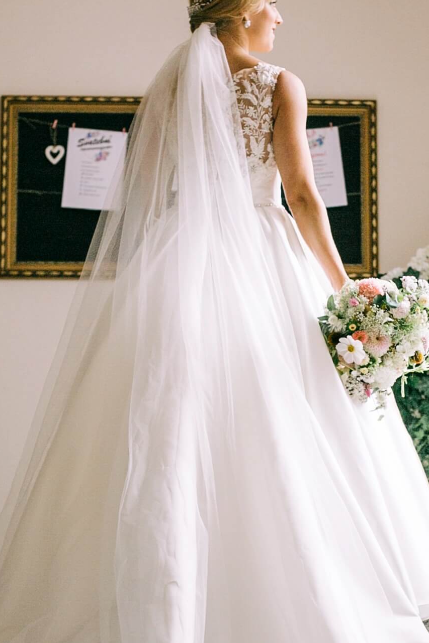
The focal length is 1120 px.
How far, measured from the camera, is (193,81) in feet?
8.82

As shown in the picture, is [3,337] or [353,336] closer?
[353,336]

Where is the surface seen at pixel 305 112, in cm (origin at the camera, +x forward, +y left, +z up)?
(279, -23, 52)

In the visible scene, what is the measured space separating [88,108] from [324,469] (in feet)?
9.45

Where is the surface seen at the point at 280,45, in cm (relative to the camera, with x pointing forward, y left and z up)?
(495, -29, 121)

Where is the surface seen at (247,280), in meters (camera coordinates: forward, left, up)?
(2.57, -0.08, 0.09)

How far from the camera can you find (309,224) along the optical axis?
2.83m

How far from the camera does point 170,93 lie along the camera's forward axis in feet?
9.06

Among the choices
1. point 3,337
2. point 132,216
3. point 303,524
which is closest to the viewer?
point 303,524

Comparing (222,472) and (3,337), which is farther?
(3,337)

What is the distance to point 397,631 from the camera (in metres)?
2.27

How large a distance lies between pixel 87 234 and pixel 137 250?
2.17 metres

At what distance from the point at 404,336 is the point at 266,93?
69cm

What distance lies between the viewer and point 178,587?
2.14m

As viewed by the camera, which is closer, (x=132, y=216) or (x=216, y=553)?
(x=216, y=553)

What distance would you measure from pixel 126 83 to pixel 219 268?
254 centimetres

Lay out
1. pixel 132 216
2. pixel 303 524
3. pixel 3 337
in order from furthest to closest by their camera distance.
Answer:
1. pixel 3 337
2. pixel 132 216
3. pixel 303 524

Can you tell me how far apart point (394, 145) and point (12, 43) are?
171 centimetres

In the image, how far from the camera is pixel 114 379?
2.53 meters

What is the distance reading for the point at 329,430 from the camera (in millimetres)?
2562

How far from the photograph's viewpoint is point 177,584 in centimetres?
214

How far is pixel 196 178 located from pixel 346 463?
741mm

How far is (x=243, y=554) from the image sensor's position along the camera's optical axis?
2.30m
